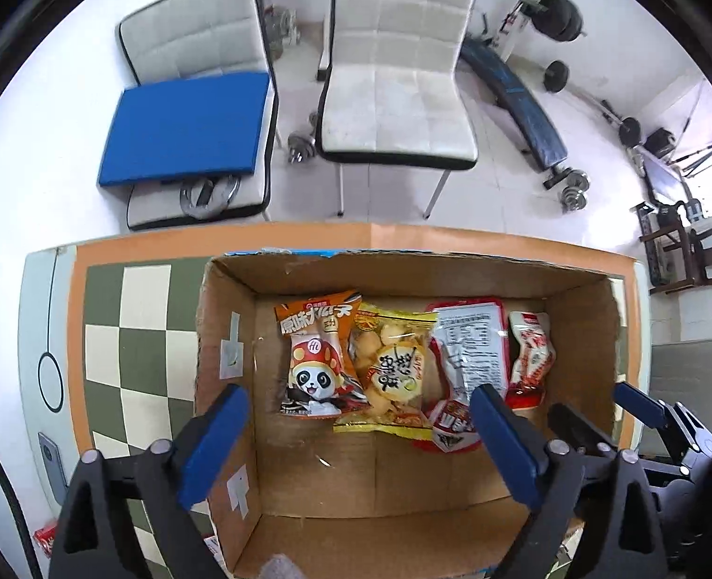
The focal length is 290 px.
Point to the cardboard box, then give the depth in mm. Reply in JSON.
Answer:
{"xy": [448, 274], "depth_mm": 207}

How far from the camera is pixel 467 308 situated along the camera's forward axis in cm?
26.2

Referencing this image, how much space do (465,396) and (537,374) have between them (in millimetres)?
90

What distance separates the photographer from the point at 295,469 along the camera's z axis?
9.41 inches

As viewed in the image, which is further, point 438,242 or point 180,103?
point 180,103

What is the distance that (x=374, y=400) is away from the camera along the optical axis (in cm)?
21.8

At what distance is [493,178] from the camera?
1107mm

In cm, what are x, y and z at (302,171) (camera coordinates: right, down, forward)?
(-21.0, -46.2, 104.8)

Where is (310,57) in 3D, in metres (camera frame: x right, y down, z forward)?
(-0.248, -1.280, 1.194)

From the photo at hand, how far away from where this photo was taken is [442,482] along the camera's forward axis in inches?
9.52

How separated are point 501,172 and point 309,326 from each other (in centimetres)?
126.3

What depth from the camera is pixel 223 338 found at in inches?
7.75

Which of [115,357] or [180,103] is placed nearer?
[115,357]

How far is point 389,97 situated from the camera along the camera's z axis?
0.67 meters

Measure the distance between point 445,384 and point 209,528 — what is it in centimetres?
33.2

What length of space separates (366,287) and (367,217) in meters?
0.85

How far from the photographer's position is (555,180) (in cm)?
110.2

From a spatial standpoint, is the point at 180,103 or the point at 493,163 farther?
the point at 493,163
